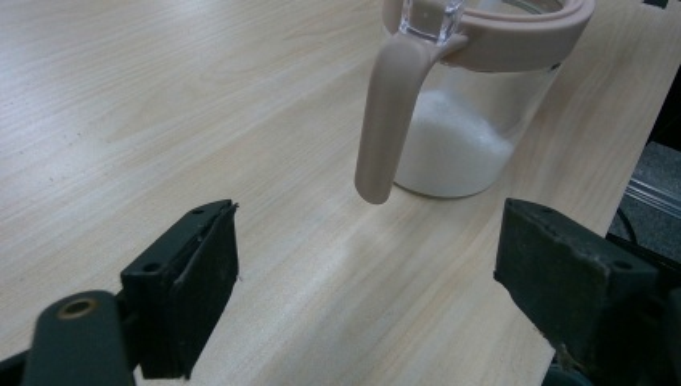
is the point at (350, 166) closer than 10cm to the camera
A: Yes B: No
B

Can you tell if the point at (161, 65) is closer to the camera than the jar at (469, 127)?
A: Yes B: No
B

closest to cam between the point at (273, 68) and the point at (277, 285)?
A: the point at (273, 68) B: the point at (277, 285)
B

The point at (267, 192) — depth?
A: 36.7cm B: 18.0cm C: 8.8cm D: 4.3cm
B

